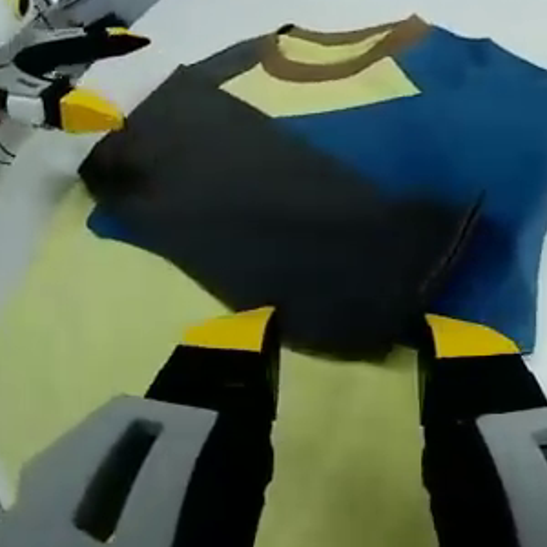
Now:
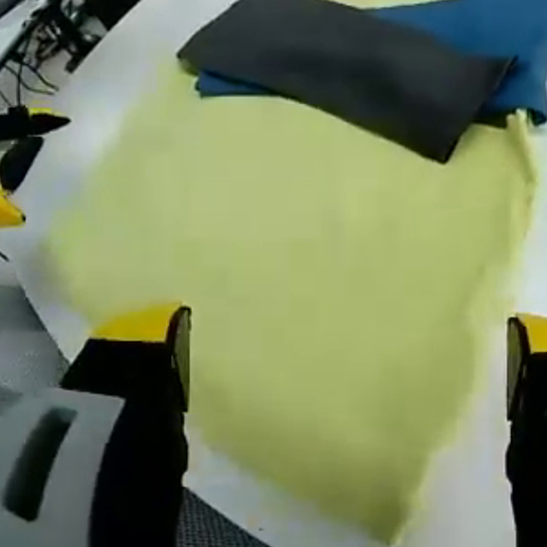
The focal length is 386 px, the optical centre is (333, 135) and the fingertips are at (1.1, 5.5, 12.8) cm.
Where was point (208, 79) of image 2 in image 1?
[100, 215]
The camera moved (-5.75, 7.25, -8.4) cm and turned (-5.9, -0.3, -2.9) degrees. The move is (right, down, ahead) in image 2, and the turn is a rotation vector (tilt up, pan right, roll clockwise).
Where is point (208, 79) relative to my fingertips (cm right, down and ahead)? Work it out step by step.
In image 1: (100, 215)
Lens distortion: too large to triangulate
Depth by eye ≈ 33.1 cm
Right of the camera ≈ -11.2 cm
Down from the camera ≈ -5.1 cm
Offset = (right, down, depth) - fingertips = (-11.2, -5.1, 33.1) - (1.1, 5.5, 12.8) = (-12.3, -10.6, 20.3) cm
Would the fingertips close on that exact spot? no
